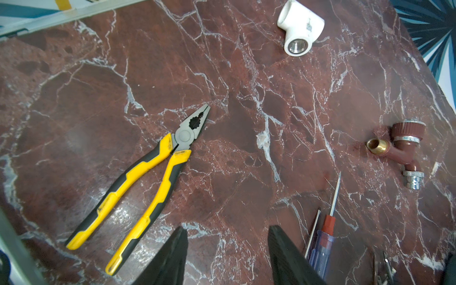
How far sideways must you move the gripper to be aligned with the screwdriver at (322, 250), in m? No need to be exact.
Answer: Around 0.12 m right.
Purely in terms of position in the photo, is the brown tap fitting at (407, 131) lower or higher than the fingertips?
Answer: In the photo, the brown tap fitting at (407, 131) appears higher than the fingertips.
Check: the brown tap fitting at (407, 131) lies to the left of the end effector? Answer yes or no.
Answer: No.
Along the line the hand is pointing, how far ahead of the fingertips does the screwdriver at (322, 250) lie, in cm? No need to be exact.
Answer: I'd say 6 cm.
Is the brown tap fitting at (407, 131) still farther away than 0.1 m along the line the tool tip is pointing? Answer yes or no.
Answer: Yes.
